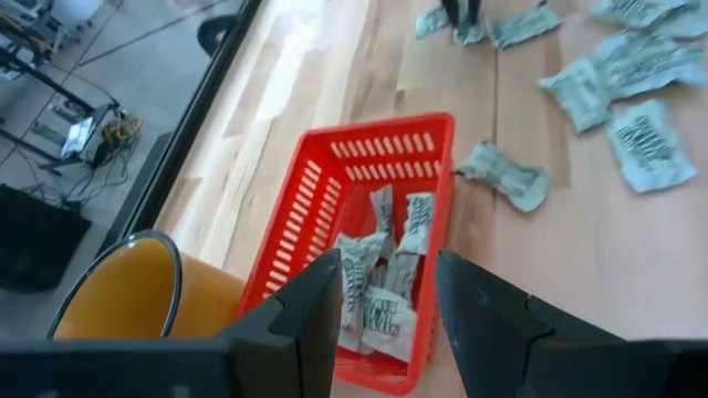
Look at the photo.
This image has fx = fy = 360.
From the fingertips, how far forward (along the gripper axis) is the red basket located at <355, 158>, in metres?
0.159m

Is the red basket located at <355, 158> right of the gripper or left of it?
left

